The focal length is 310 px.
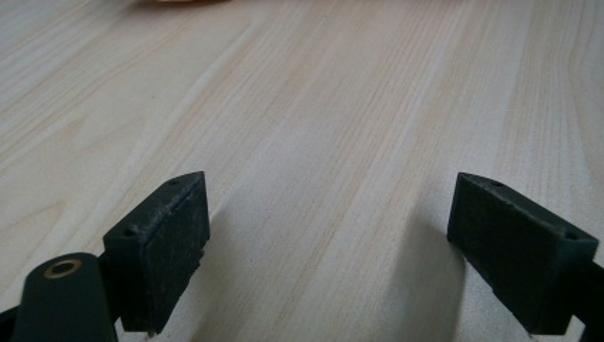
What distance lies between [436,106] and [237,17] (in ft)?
0.345

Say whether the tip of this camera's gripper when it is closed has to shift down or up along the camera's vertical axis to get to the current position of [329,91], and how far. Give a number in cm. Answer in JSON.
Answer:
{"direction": "up", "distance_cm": 4.1}

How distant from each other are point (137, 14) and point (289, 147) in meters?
0.112

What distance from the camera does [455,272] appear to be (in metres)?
0.097

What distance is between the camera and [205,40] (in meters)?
0.147

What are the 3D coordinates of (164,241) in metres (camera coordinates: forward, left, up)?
(0.065, 0.029, -0.015)

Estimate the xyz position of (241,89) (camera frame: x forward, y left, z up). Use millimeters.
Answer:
(132, 26, 35)

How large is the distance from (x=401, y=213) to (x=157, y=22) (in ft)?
0.480

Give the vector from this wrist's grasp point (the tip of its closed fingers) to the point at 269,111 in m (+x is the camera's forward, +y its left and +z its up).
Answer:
(0.013, 0.023, 0.032)

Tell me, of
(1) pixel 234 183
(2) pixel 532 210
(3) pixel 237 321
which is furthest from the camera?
(1) pixel 234 183

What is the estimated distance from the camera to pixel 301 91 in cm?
13.2

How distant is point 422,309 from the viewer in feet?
0.301

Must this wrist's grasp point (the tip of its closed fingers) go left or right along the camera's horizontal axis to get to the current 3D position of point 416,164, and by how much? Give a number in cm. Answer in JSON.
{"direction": "right", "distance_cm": 3.3}

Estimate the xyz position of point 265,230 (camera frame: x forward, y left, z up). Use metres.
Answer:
(0.103, 0.012, -0.020)

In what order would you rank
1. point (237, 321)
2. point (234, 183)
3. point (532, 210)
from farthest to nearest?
point (234, 183) → point (237, 321) → point (532, 210)

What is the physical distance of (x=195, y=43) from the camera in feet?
0.479

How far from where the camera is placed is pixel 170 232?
0.220 ft

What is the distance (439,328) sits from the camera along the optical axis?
0.089 meters

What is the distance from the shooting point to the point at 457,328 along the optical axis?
0.089 meters

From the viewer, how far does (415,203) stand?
0.108 metres

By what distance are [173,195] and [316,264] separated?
4.9 cm

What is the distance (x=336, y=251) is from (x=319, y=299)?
0.016 meters

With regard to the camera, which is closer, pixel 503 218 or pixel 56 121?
pixel 503 218

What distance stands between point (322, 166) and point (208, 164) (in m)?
0.042

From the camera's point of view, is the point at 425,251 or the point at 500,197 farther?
the point at 425,251

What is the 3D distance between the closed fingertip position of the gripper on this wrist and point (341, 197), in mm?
6
